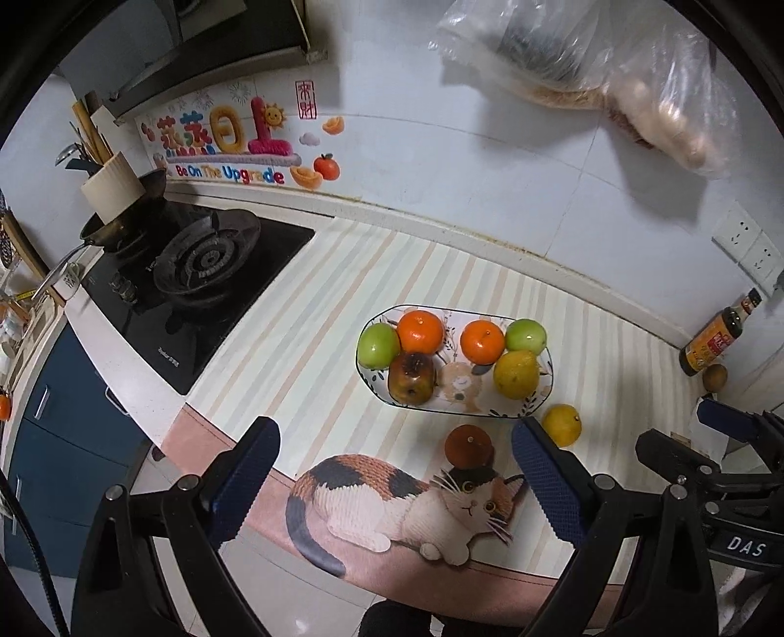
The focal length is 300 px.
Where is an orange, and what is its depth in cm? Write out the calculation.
Position in the image: (483, 343)
Edges: (469, 360), (495, 324)
Apparent size = √((495 − 469)² + (360 − 324)²) = 44 px
Real size ≈ 6.0 cm
Depth = focal length × real size / apparent size = 300 × 6.0 / 44 = 40.9 cm
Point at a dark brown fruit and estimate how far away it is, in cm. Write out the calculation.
Position in the image: (412, 372)
Edges: (411, 353), (411, 404)
Apparent size = 404 − 353 = 51 px
Real size ≈ 6.0 cm
Depth = focal length × real size / apparent size = 300 × 6.0 / 51 = 35.3 cm
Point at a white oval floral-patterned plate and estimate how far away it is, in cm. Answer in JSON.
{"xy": [466, 390], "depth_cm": 39.1}
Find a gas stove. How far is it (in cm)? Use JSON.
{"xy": [178, 284], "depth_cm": 46.7}
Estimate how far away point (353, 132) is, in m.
0.435
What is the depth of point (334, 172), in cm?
52.5
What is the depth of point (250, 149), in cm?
53.6
